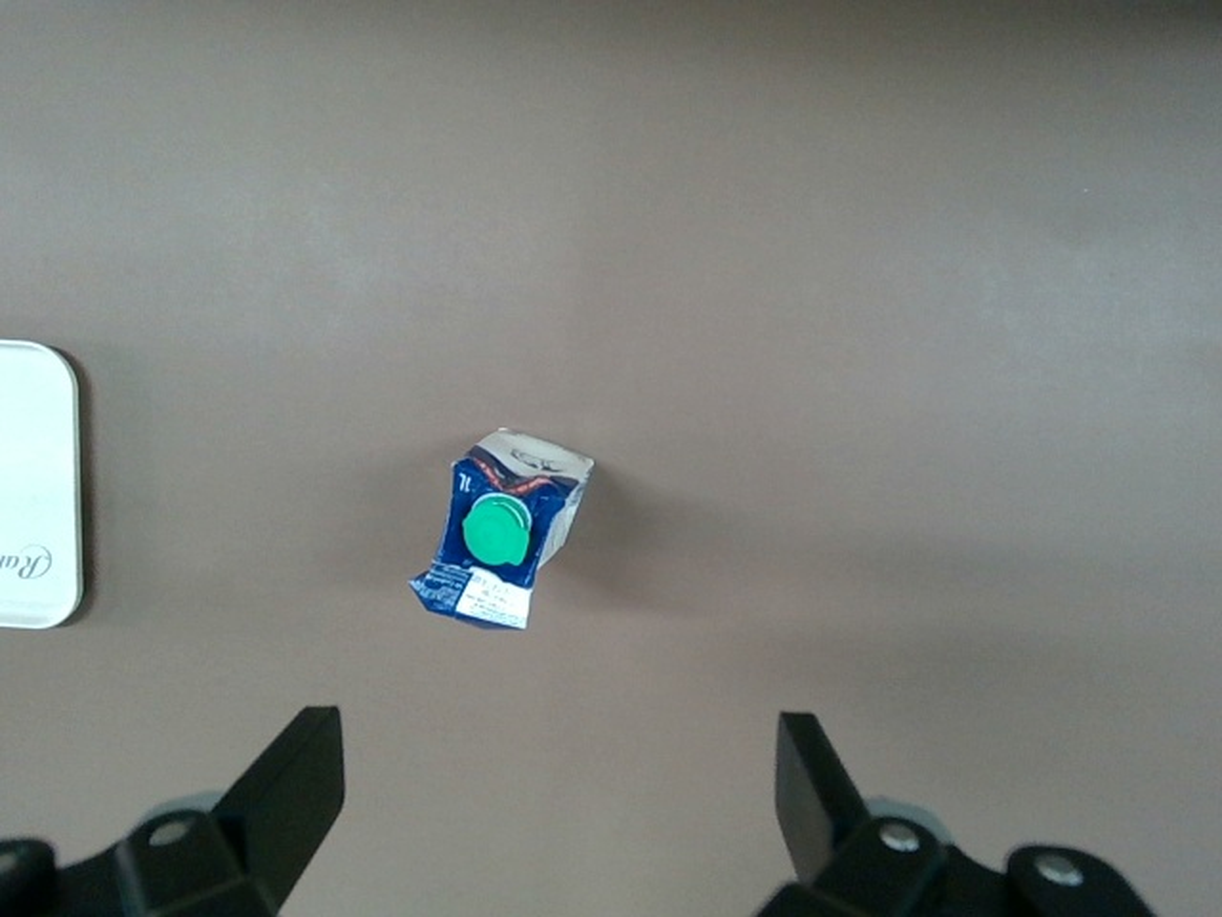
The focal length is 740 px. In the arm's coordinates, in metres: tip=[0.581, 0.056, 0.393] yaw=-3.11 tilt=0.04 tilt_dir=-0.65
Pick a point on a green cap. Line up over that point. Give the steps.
Green cap: at (499, 520)
Going straight down, the gripper lands at: (613, 494)
Error right in the image ≈ -0.050 m
Error up in the image ≈ 0.015 m, after correcting for the viewing angle (in raw pixels, the point is below the landing spot)
Image right, in the arm's axes = (cos(yaw), sin(yaw)) = (cos(-3.11), sin(-3.11)) = (-1.000, -0.032)
Image up, in the arm's axes = (-sin(yaw), cos(yaw)) = (0.032, -1.000)
Move = error right × image right + error up × image up = -0.050 × (-1.000, -0.032) + 0.015 × (0.032, -1.000) = (0.050, -0.013) m
Goal = tip + move = (0.581, 0.056) + (0.050, -0.013) = (0.631, 0.043) m
Distance to move = √(0.050² + (-0.013)²) = 0.052 m
Already lined up (within 0.02 m)? 0.052 ≥ 0.02, so no
